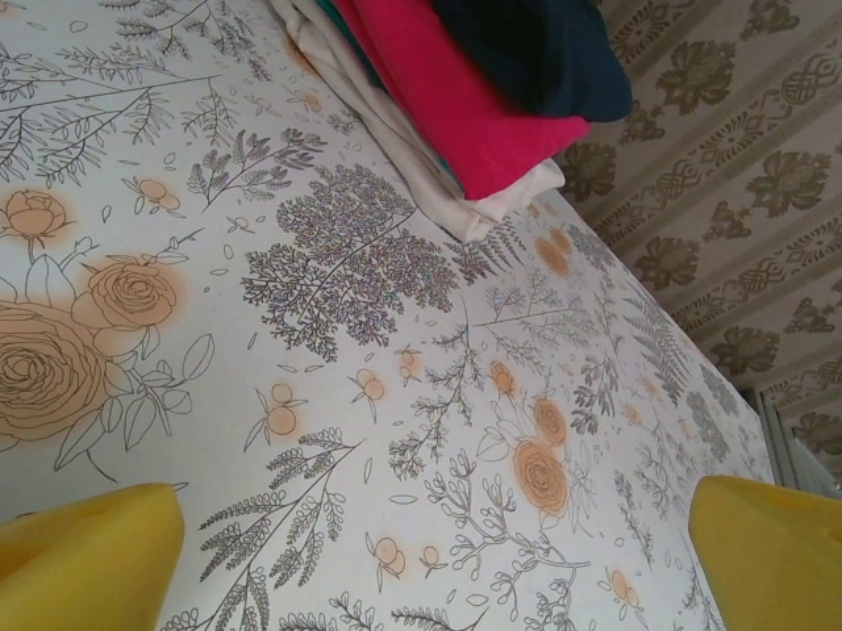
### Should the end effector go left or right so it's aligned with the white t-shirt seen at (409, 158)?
Left

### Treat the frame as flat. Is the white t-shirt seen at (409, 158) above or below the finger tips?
Above

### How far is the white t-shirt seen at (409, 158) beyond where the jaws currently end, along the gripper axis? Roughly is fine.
28 centimeters

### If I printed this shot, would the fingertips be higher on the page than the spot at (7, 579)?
Yes

